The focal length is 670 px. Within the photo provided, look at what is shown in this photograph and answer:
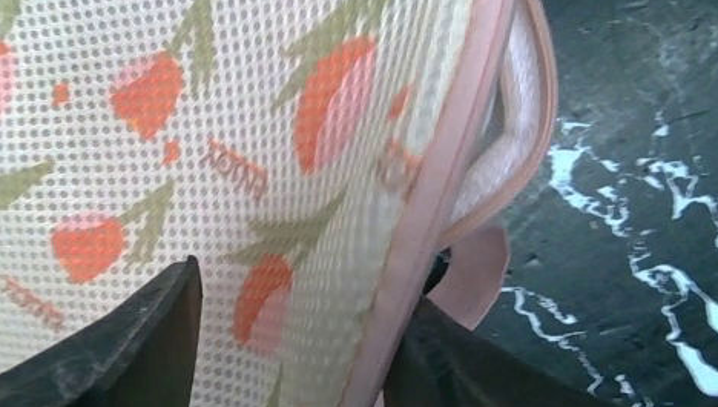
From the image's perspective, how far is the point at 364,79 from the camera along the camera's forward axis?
127mm

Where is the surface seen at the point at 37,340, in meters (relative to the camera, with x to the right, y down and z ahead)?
(-0.086, 0.037, 0.170)

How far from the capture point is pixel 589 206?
0.219 metres

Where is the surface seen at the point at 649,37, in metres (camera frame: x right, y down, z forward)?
(0.087, -0.050, 0.209)

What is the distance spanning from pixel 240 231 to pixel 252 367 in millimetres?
31

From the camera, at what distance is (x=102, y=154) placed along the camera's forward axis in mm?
164

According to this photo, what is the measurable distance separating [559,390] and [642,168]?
0.501 ft

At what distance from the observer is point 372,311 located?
11.8cm

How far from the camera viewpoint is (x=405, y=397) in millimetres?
108

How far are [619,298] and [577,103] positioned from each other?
65 mm

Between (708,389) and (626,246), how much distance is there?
5.6 cm

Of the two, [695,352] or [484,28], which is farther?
[695,352]

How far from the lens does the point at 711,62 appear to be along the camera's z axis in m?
0.210

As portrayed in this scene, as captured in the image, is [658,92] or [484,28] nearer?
[484,28]

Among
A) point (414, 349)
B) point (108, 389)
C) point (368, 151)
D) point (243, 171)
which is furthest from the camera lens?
point (243, 171)

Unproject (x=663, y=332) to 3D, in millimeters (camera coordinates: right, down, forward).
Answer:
(98, 42, 226)

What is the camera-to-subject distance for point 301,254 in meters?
0.139

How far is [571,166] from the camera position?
216 millimetres

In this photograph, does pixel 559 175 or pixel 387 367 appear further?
pixel 559 175

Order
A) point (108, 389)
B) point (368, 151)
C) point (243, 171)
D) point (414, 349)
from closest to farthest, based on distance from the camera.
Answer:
point (108, 389), point (414, 349), point (368, 151), point (243, 171)

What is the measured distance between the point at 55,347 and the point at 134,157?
0.078 metres

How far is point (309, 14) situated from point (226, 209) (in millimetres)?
48

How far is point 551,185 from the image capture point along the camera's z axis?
218mm
